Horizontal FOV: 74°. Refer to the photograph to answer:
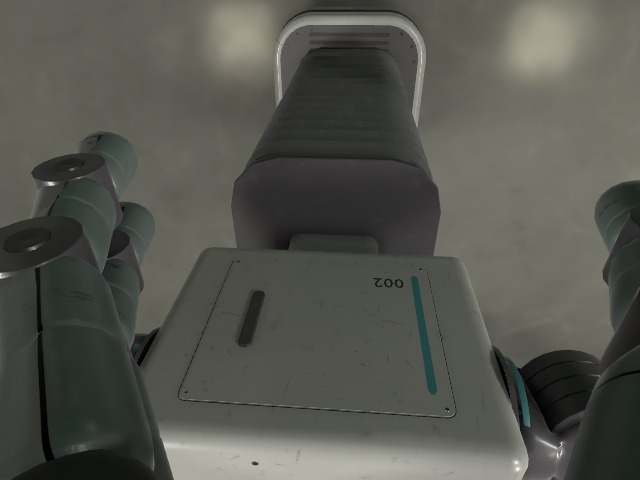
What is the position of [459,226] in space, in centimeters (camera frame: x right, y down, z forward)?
(62.7, -6.1, 191.5)

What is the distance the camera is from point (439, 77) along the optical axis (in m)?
1.56

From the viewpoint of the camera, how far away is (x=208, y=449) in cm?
34.3

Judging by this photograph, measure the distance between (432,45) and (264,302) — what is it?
136.5 cm

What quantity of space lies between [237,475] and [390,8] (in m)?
1.43

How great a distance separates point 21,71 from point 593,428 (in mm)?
2138

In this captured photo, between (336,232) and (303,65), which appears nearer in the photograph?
(336,232)

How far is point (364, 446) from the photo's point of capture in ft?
1.10

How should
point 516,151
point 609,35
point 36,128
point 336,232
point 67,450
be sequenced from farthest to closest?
point 36,128
point 516,151
point 609,35
point 336,232
point 67,450

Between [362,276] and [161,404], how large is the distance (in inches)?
9.95

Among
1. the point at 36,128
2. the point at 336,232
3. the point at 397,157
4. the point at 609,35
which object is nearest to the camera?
the point at 397,157

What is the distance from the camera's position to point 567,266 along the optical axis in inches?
78.32

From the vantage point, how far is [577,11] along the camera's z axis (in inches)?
55.67

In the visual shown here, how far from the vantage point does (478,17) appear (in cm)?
144.7

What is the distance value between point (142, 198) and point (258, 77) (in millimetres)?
804

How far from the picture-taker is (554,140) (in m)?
1.66

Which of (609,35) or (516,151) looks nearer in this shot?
(609,35)

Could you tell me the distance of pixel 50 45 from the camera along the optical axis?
5.292 feet

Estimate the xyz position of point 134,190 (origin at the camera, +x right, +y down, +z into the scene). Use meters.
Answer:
(-0.848, -0.226, 1.946)

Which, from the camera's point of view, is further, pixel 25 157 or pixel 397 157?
pixel 25 157

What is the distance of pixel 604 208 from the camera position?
0.12m

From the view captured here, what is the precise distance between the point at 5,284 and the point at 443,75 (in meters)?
1.69

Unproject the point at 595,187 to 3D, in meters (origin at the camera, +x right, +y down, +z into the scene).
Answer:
(1.137, -0.217, 1.758)
